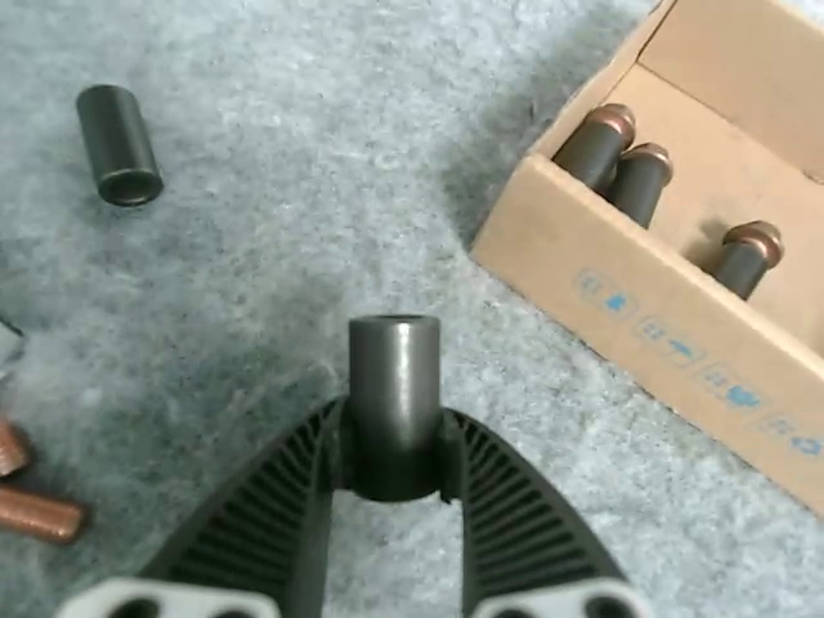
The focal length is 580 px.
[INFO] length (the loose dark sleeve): 38 mm.
